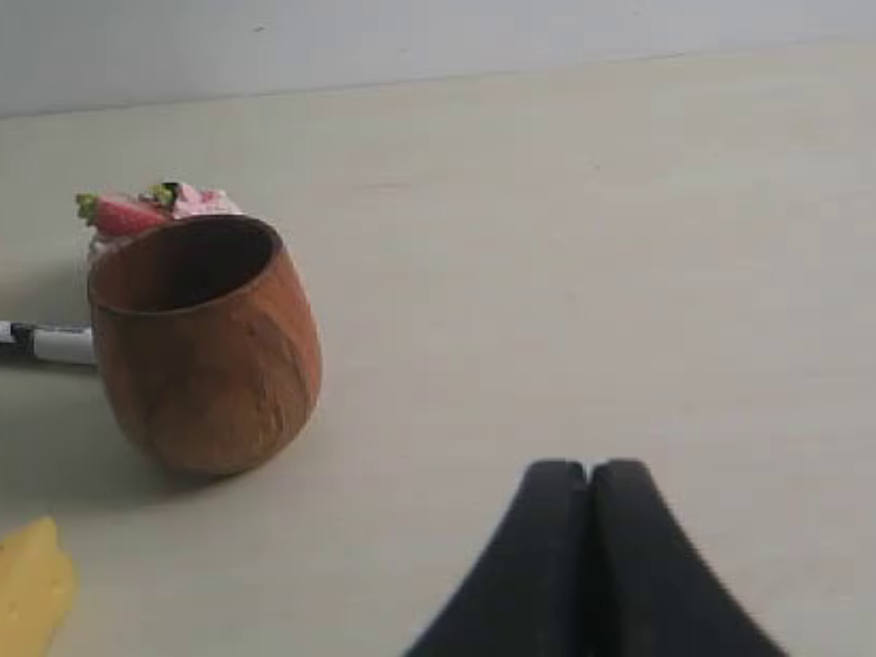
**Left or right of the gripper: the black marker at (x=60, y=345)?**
left

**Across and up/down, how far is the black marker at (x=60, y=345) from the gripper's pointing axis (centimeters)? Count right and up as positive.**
[-21.3, -11.8]

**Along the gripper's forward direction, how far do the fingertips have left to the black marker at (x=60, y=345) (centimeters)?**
29.7

